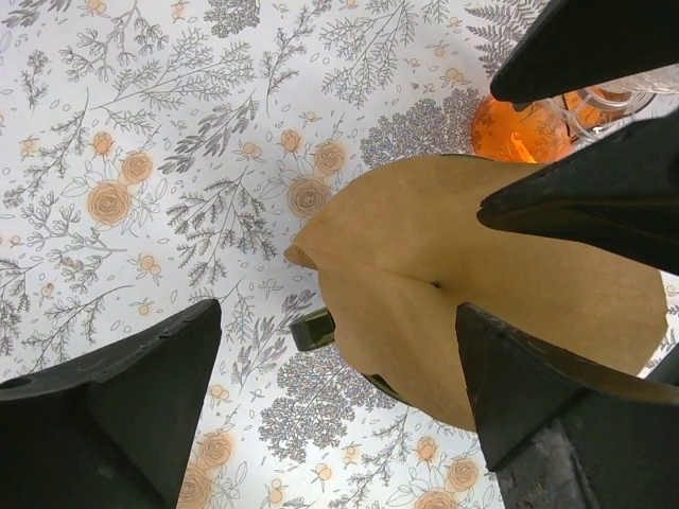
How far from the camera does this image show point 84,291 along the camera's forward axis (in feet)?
1.212

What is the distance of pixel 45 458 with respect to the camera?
6.3 centimetres

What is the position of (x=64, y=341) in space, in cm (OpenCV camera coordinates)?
(-24.8, 7.5, 36.7)

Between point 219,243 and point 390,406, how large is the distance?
21.3 centimetres

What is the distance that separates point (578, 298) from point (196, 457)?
1.122ft

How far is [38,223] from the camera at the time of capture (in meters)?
0.372

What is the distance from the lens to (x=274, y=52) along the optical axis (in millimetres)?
386

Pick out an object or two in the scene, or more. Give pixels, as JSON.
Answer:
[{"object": "filter", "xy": [466, 285]}]

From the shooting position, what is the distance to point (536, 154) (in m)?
0.375

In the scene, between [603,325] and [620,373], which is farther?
[603,325]

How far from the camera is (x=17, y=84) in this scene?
37.9 cm

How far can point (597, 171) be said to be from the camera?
0.271ft

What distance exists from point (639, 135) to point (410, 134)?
1.062 ft

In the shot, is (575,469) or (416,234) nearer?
(575,469)

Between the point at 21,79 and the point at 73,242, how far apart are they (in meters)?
0.161

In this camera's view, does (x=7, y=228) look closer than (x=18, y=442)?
No

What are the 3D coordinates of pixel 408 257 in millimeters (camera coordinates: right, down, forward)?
(28, -1, 173)

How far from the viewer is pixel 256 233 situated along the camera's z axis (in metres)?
0.375
